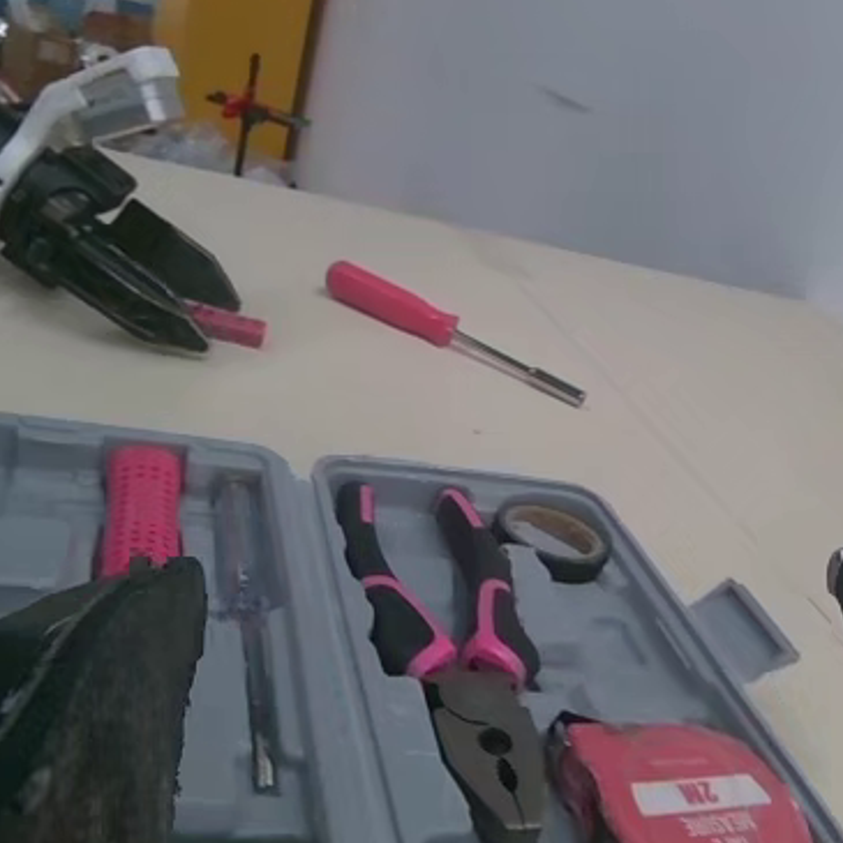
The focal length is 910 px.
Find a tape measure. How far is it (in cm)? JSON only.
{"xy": [684, 816], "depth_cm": 23.5}
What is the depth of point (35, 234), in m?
0.407
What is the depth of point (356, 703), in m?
0.240
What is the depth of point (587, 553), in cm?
35.9
